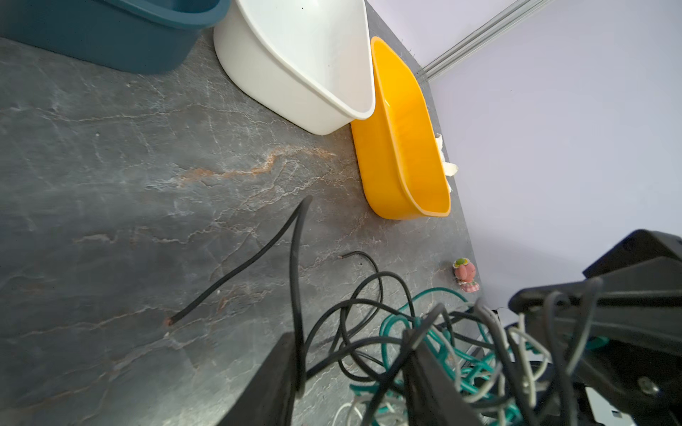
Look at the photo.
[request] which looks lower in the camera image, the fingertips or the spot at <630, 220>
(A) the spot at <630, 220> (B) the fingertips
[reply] (B)
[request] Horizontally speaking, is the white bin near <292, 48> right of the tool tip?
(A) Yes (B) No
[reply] (B)
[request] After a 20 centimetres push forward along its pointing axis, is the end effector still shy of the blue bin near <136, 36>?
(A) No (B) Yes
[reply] (A)
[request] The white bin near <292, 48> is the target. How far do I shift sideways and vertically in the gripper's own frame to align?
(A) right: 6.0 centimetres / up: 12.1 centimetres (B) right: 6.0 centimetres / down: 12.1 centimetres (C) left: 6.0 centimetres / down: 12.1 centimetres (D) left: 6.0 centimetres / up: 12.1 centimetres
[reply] (D)
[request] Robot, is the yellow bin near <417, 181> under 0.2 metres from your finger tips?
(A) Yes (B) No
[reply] (B)
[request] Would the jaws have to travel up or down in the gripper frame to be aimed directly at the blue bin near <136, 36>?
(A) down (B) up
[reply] (B)
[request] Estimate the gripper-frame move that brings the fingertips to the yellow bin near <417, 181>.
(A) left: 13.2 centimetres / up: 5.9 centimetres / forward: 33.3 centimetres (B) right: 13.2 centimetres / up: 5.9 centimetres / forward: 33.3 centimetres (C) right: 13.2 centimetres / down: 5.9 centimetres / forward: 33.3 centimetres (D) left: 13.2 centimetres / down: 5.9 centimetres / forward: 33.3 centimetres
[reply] (C)
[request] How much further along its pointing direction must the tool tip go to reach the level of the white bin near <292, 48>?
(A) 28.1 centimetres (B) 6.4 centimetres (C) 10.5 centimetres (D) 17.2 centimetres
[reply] (A)
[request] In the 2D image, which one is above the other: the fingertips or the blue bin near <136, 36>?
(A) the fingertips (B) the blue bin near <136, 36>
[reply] (B)
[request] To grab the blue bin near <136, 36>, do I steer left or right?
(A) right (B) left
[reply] (B)
